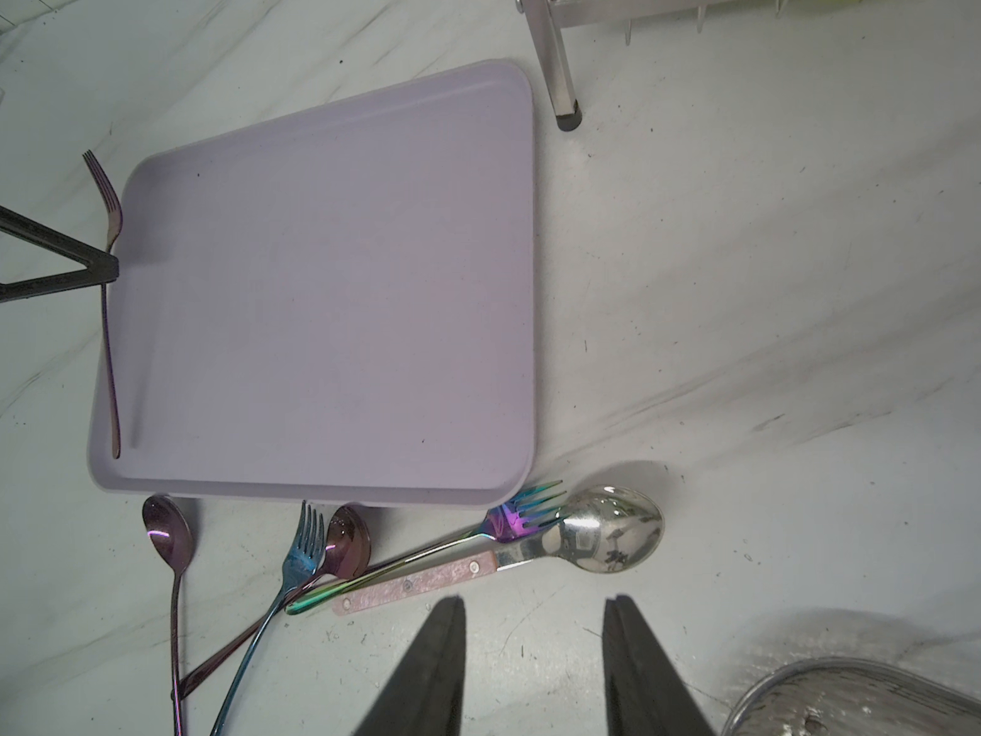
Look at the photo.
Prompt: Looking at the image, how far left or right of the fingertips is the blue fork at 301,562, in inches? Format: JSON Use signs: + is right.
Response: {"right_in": -6.1}

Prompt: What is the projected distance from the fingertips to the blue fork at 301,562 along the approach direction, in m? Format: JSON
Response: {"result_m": 0.133}

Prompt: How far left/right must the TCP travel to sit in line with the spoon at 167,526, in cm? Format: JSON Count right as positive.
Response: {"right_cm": -27.1}

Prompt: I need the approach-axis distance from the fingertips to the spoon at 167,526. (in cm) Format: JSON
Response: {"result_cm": 16.5}

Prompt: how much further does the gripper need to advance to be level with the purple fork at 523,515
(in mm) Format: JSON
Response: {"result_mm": 120}

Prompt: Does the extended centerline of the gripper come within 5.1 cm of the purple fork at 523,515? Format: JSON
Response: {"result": false}

